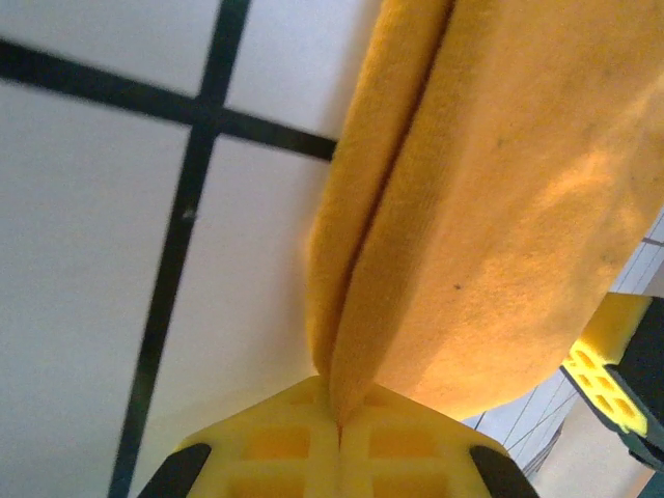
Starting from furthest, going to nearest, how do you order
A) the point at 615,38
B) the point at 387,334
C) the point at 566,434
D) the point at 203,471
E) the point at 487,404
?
the point at 566,434 → the point at 487,404 → the point at 615,38 → the point at 387,334 → the point at 203,471

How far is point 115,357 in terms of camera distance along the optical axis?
5.9 centimetres

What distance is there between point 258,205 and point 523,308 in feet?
0.333

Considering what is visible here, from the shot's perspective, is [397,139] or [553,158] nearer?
[397,139]

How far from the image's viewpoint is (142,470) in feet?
0.241

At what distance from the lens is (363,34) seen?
0.062m

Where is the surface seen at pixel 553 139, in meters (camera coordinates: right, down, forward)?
(0.058, -0.029, 0.106)

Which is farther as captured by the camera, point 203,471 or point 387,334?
point 387,334

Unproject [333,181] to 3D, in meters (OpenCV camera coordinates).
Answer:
(0.001, -0.012, 0.070)

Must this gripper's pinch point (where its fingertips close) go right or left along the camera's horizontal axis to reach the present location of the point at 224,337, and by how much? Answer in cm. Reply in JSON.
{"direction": "left", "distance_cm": 2.0}

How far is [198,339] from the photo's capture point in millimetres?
68

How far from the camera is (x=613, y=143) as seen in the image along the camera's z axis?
0.123m

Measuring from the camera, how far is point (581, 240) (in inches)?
5.26

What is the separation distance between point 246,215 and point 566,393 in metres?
0.486

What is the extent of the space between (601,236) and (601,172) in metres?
0.033

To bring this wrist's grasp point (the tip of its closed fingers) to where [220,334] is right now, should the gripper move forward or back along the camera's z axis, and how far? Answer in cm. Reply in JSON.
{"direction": "back", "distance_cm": 2.3}

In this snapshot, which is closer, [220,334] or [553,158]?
[220,334]

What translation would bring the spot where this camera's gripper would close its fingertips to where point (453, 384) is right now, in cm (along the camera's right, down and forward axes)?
(3.7, 0.7, 3.2)

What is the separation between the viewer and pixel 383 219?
0.076 meters

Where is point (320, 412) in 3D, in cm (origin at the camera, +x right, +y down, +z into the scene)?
(-0.2, 2.9, 7.4)

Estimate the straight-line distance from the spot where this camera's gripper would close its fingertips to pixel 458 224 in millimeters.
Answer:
50

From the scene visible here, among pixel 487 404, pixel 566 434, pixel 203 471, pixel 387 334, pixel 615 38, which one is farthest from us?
pixel 566 434

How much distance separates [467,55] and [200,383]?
0.073 metres

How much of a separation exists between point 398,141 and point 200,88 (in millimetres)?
36

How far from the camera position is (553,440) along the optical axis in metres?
0.584

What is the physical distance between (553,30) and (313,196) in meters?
0.064

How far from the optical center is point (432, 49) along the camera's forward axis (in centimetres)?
6.8
